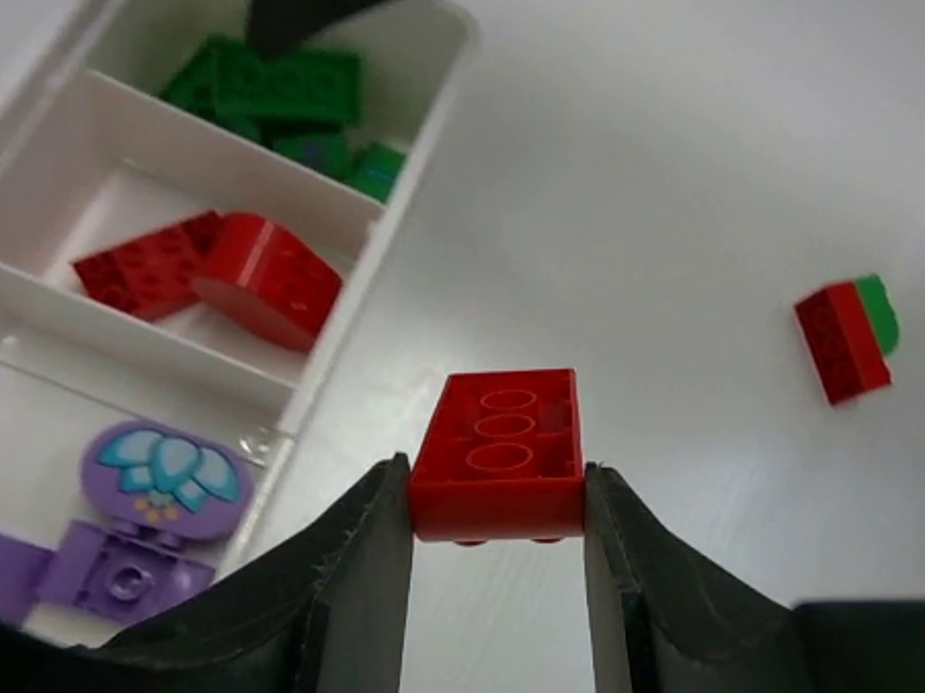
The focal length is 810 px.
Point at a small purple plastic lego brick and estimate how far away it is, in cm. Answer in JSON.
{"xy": [105, 573], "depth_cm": 30.5}
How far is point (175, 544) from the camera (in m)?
0.313
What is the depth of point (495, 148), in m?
0.437
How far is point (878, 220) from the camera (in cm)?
50.6
